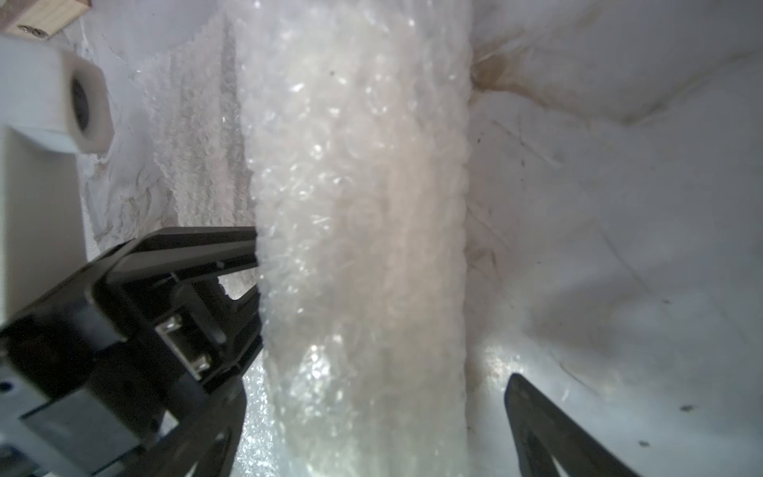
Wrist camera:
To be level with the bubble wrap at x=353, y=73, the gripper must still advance 2 cm.
